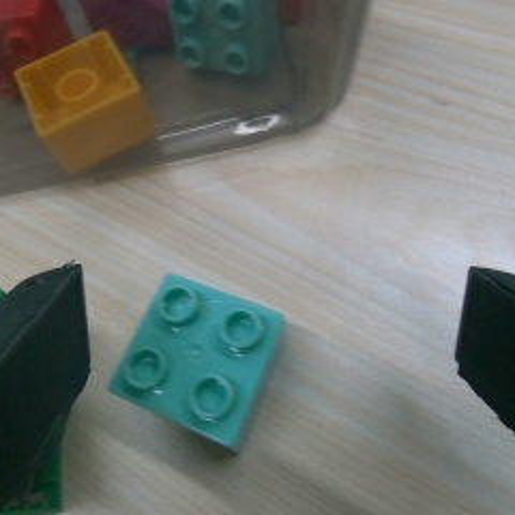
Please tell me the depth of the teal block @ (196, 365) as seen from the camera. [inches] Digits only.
4.1
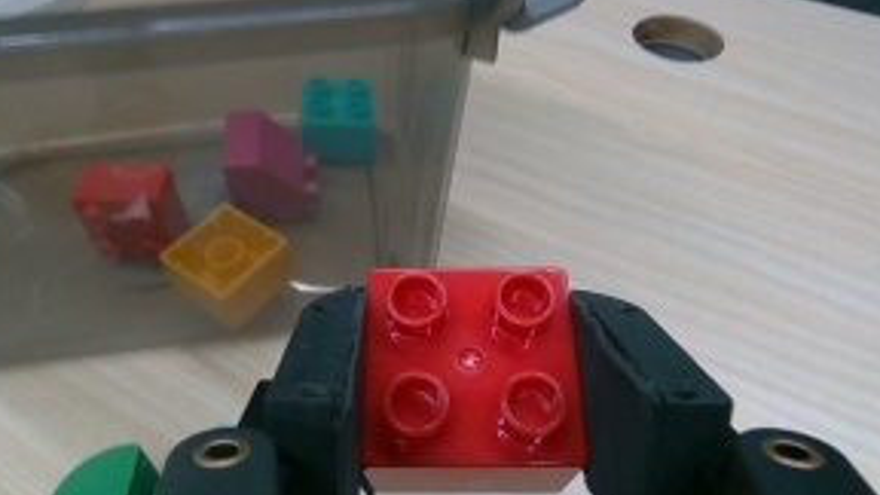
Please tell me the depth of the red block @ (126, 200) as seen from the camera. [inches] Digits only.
6.7
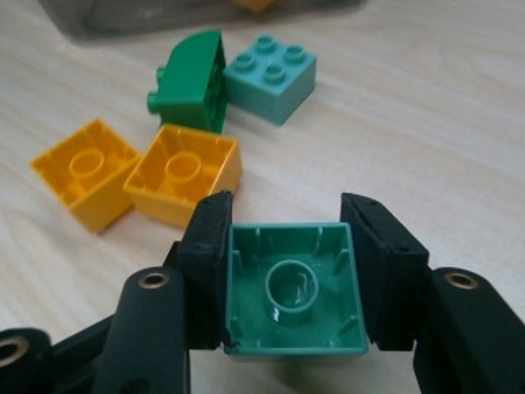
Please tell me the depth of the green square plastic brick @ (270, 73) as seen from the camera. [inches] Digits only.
6.2
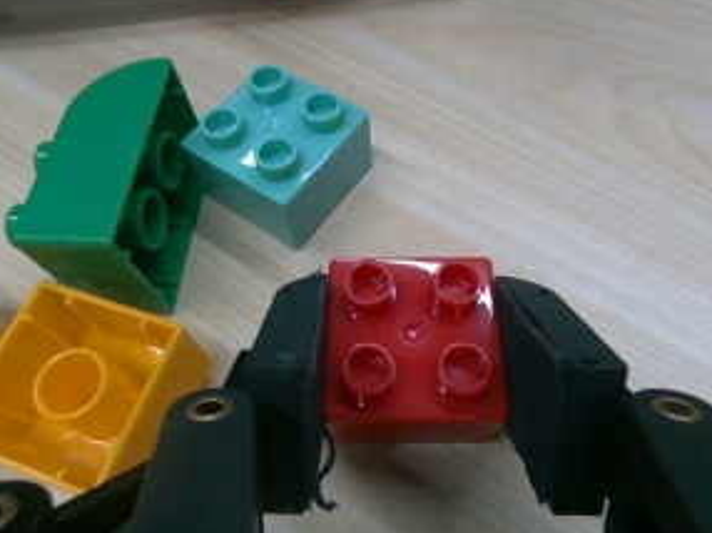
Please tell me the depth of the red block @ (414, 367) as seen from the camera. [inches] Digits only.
3.4
